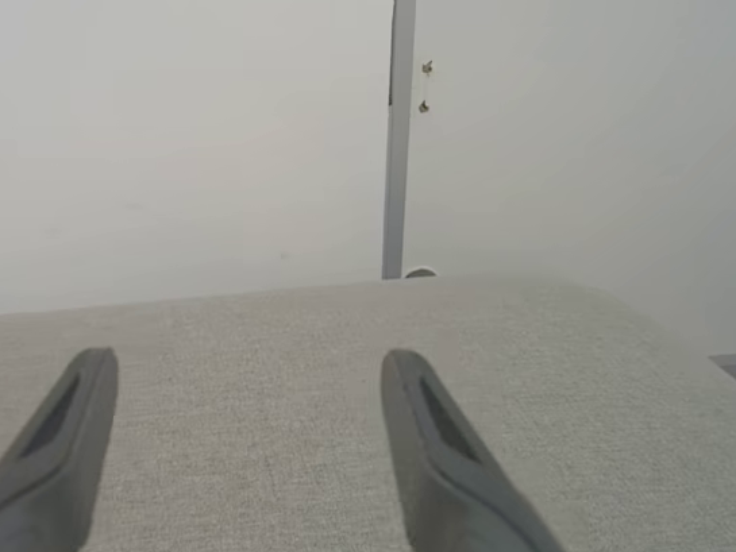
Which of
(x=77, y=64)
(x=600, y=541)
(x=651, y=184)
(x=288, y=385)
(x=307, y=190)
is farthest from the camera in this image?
(x=651, y=184)

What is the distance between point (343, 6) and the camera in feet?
1.84

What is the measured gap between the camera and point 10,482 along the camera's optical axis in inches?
3.00

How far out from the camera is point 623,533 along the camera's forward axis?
0.29 meters

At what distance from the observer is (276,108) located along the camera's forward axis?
22.95 inches

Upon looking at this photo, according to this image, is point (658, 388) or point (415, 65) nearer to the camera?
point (658, 388)

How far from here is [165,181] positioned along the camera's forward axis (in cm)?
58.4

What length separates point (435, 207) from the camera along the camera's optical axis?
716mm

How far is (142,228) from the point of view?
0.60m

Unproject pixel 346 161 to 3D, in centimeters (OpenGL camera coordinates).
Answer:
(-2.0, 10.6, -62.4)

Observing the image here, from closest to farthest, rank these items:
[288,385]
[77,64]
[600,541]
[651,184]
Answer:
[600,541]
[288,385]
[77,64]
[651,184]

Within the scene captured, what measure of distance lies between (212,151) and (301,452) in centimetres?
35.0

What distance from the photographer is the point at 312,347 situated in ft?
1.30

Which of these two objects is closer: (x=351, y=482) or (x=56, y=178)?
(x=351, y=482)

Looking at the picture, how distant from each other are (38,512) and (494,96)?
65.5 centimetres

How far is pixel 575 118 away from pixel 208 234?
0.39m

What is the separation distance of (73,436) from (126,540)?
0.643 ft

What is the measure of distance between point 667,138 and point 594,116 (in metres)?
0.09

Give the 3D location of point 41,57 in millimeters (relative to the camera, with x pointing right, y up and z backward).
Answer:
(-264, 179, -504)

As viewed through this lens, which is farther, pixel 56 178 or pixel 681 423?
pixel 56 178

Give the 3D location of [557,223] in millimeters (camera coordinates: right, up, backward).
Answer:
(199, 57, -765)

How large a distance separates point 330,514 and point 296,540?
20mm

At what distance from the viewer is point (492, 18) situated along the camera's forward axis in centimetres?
63.9
